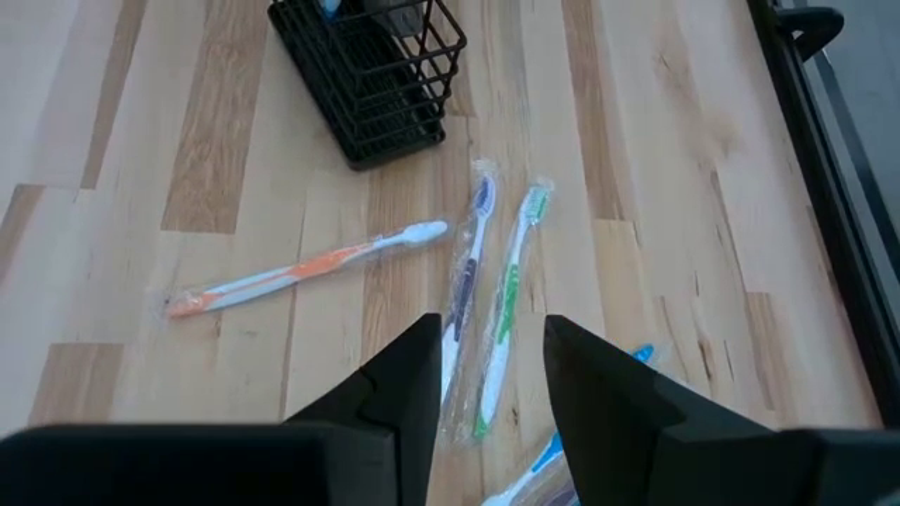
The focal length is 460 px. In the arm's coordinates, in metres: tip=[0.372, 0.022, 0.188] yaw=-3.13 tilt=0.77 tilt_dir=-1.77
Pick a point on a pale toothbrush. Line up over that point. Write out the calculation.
Pale toothbrush: pixel (485, 196)
Spot straight below the gripper: (405, 399)
Error right in the image ≈ 0.053 m
Error up in the image ≈ 0.145 m
Image right, in the arm's axes = (cos(yaw), sin(yaw)) = (cos(-3.13), sin(-3.13)) = (-1.000, -0.012)
Image up, in the arm's axes = (-sin(yaw), cos(yaw)) = (0.012, -1.000)
Move = error right × image right + error up × image up = 0.053 × (-1.000, -0.012) + 0.145 × (0.012, -1.000) = (-0.051, -0.146) m
New position = tip + move = (0.372, 0.022) + (-0.051, -0.146) = (0.321, -0.124) m
Distance to move = √((-0.051)² + (-0.146)²) = 0.155 m
Lined up to begin with (within 0.02 m)? 0.155 ≥ 0.02, so no
